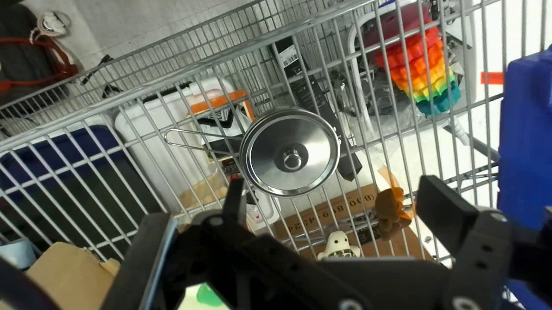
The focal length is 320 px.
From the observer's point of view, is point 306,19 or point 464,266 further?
point 306,19

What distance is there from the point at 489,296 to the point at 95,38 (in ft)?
3.498

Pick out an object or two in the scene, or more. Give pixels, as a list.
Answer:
- wire worktop (215, 62)

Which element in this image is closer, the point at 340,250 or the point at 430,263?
the point at 430,263

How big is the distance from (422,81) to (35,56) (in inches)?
38.03

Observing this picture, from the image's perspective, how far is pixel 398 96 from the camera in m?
0.792

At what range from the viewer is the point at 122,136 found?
73.8cm

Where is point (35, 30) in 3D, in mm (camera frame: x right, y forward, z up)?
(-635, 838, 333)

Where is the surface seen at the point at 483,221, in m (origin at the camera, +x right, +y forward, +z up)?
(0.075, 0.115, -0.024)

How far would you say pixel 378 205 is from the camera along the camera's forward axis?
0.380 metres

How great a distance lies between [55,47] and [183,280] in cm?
101.7

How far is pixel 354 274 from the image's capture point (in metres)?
0.092

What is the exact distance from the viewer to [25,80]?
81.5 centimetres

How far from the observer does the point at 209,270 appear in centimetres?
11.5

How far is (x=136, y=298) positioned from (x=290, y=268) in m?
0.041

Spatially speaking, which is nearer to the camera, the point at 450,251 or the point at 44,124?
the point at 450,251

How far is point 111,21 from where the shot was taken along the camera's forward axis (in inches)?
34.91

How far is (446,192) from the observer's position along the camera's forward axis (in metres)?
0.139
